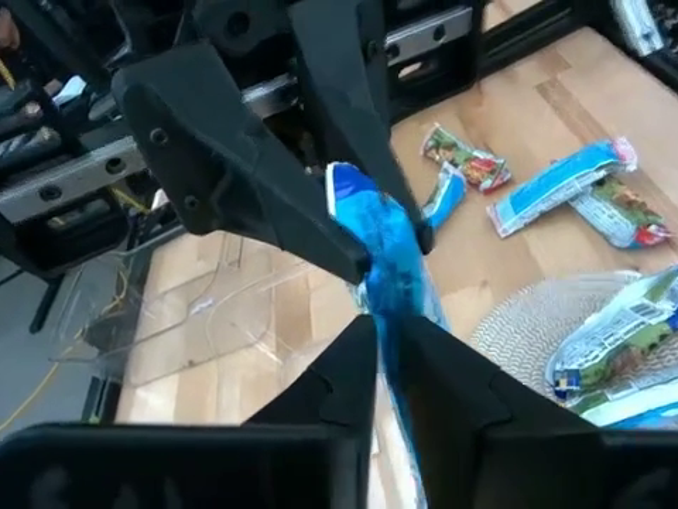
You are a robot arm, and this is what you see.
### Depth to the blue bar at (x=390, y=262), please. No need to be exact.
around 10 centimeters

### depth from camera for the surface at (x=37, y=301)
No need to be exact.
around 324 centimeters

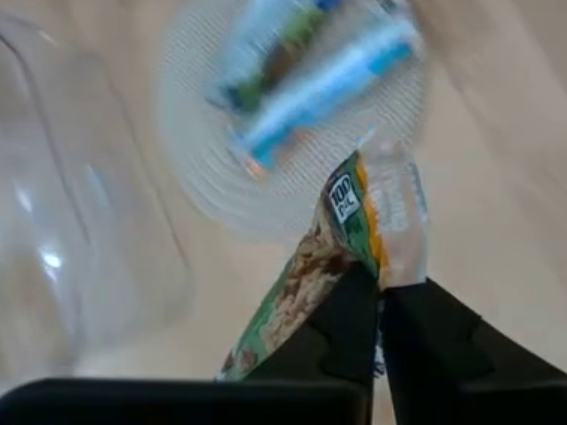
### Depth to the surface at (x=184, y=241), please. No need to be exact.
around 36 centimeters

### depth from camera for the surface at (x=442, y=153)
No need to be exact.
around 27 centimeters

